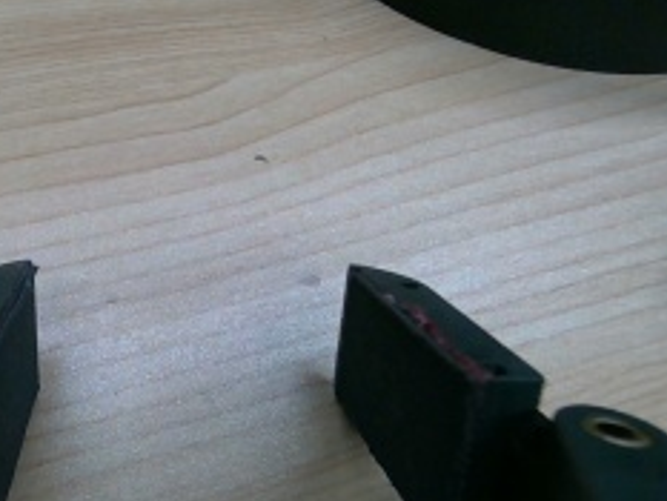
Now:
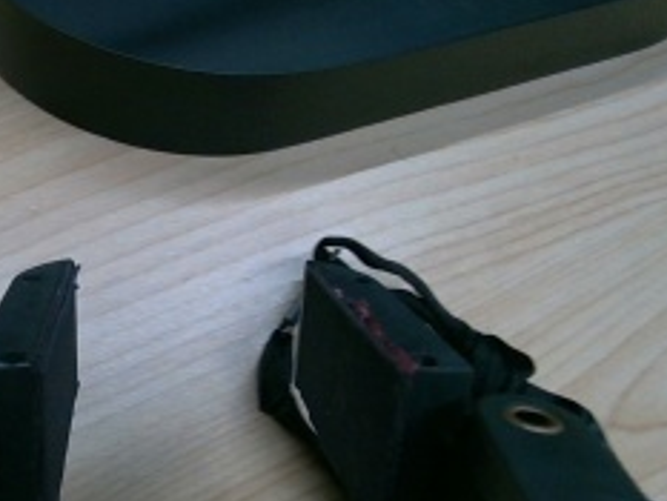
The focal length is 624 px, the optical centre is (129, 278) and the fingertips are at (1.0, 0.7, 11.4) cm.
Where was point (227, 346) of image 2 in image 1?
out of view
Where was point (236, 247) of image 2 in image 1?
[657, 173]
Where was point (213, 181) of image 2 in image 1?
[614, 100]
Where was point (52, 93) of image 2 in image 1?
out of view
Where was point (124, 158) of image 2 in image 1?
[500, 68]
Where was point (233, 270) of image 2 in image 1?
[658, 198]
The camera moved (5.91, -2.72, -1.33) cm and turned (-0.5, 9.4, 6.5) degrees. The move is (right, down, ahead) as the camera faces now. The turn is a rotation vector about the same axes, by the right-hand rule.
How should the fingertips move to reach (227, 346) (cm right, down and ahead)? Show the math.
Match in image 1: out of view, so can't triangulate
Estimated depth ≈ 14.7 cm
Right of the camera = (x - centre x) × depth / focal length = (227 - 129) × 14.7 / 624 = 2.3 cm
Down from the camera = (y - centre y) × depth / focal length = (346 - 278) × 14.7 / 624 = 1.6 cm
Offset = (right, down, depth) - fingertips = (2.3, 1.6, 14.7) - (1.0, 0.7, 11.4) = (1.3, 0.9, 3.3) cm
Would closing now pinch that exact spot? no
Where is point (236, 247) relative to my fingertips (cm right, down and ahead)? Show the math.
Match in image 1: (657, 173)
Lens distortion: small
Without the rotation = (657, 173) rotated by (0.5, -9.4, -6.5) degrees = (489, 132)
Shift in x = 489 - 236 = 253 px
Pixels from centre = 489 - 129 = 360 px
Depth = (focal length × move right - pixels from centre × move ahead) / shift = (624 × 5.91 - 360 × (-1.33)) / 253 = (3687.84 - (-478.8)) / 253 = 4166.64 / 253 = 16.5 cm
Right of the camera = (x - centre x) × depth / focal length = (236 - 129) × 16.5 / 624 = 2.8 cm
Down from the camera = (y - centre y) × depth / focal length = (247 - 278) × 16.5 / 624 = -0.8 cm
Offset = (right, down, depth) - fingertips = (2.8, -0.8, 16.5) - (1.0, 0.7, 11.4) = (1.8, -1.5, 5.1) cm
Would closing now pinch that exact spot? no
